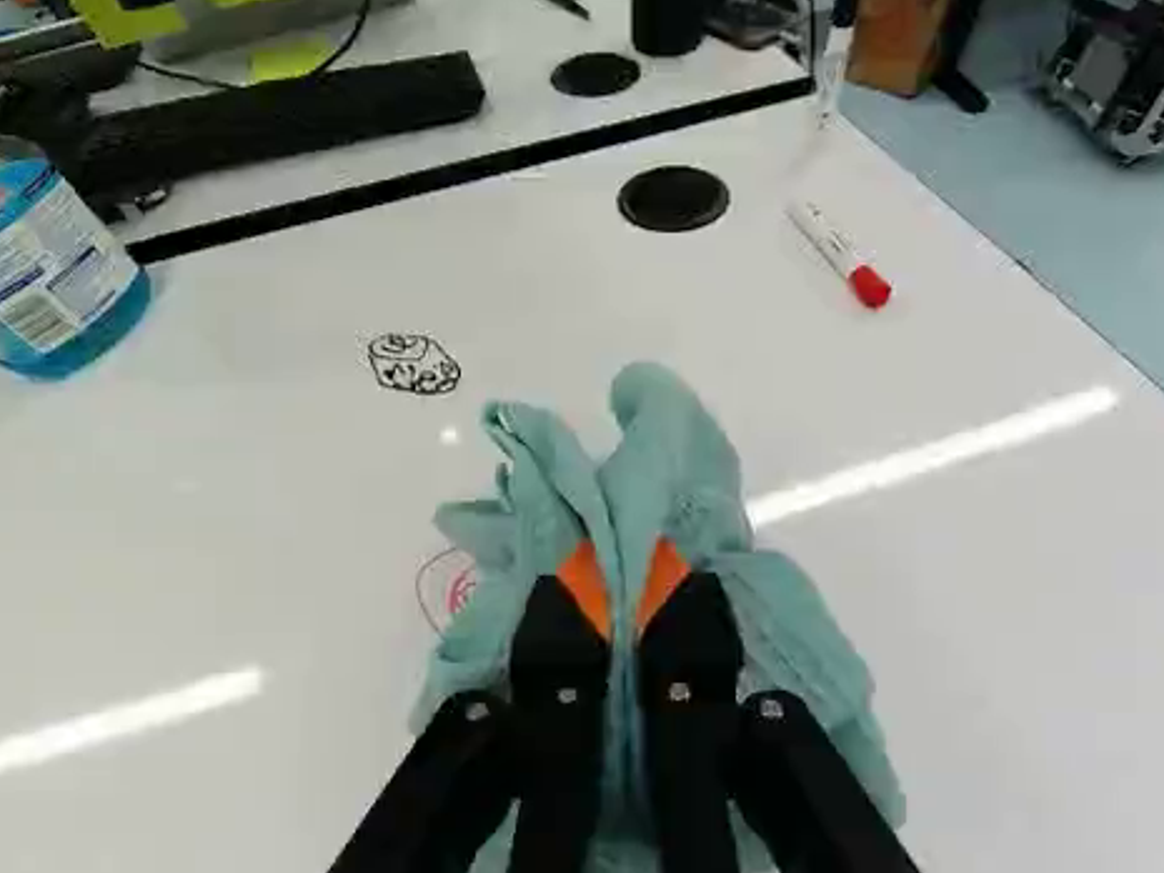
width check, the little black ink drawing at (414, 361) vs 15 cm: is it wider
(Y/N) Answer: N
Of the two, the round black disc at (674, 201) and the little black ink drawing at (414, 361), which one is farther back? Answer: round black disc
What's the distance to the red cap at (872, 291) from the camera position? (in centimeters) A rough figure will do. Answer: 39
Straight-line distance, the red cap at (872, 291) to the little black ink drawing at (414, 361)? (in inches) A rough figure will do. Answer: 12
